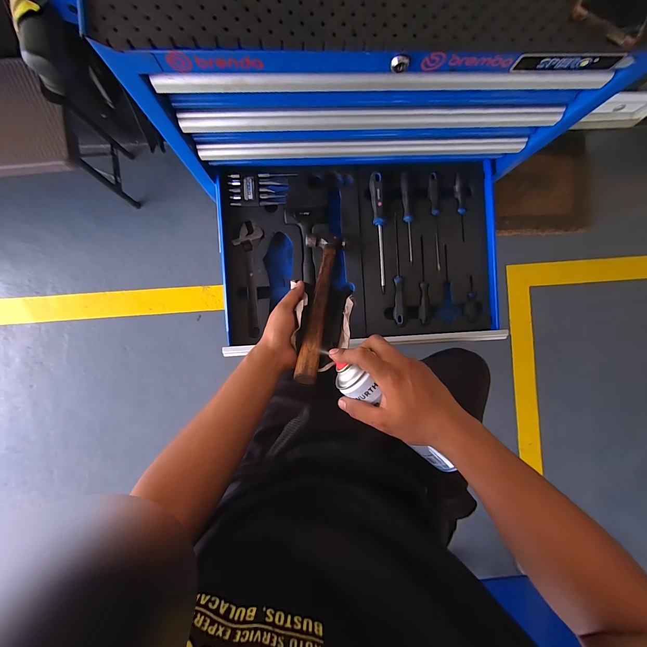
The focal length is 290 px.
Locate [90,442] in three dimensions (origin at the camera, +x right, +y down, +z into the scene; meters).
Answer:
(-1.019, 0.523, 1.276)

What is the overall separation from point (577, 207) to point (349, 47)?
1.591m

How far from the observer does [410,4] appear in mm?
314

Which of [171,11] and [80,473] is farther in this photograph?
[80,473]

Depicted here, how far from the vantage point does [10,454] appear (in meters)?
1.250

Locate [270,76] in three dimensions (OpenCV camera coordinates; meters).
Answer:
(-0.064, -0.298, 0.351)

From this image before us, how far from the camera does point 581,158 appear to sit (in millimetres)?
1338

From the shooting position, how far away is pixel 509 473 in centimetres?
29.7

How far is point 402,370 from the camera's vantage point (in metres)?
0.330

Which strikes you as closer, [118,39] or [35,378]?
[118,39]

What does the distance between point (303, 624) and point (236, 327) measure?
50.3cm

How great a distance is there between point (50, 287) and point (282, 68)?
1.390m

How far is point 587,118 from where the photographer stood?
51.70 inches

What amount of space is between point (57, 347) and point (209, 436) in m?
1.308

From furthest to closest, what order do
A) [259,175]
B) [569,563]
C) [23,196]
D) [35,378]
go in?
[35,378] → [23,196] → [259,175] → [569,563]

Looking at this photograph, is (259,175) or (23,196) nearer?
(259,175)

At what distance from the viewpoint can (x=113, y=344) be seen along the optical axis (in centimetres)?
126.4

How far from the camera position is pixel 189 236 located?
50.99 inches

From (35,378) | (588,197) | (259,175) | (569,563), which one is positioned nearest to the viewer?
(569,563)

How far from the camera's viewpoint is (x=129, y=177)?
3.881ft

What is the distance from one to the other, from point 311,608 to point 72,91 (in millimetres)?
1404

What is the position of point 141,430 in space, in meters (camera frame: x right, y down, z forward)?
(-0.828, 0.488, 1.324)

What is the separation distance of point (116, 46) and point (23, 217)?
1.302m
